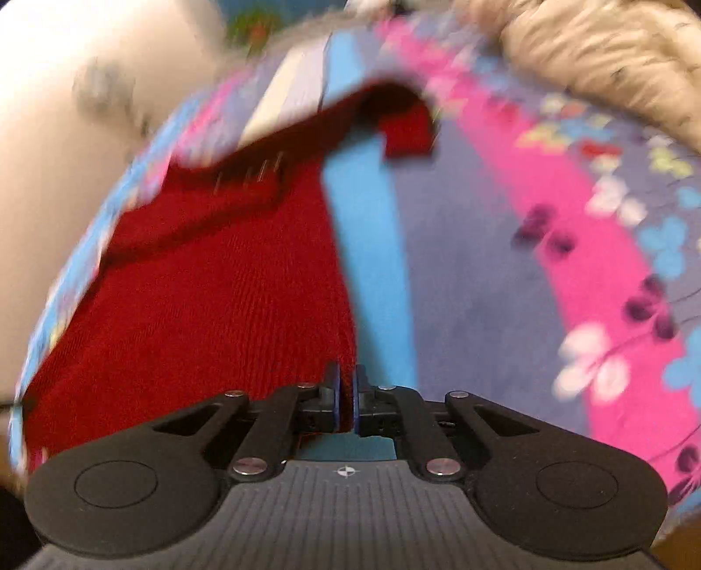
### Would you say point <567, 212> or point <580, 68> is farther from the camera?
point <580, 68>

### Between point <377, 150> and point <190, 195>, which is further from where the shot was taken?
point <190, 195>

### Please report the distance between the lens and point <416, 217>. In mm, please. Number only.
321

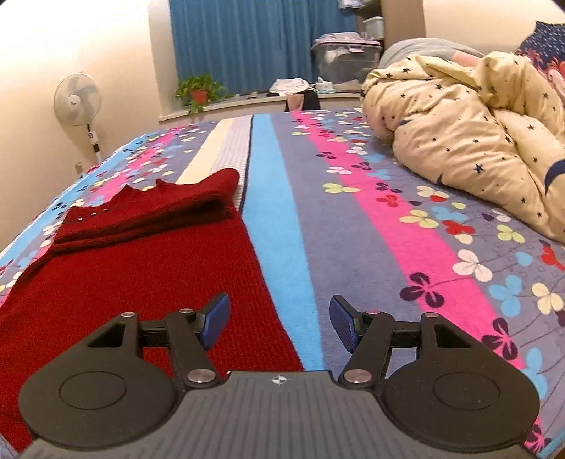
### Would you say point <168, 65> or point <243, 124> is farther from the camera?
point <168, 65>

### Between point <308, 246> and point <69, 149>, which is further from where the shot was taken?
point <69, 149>

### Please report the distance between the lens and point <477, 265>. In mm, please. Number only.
323

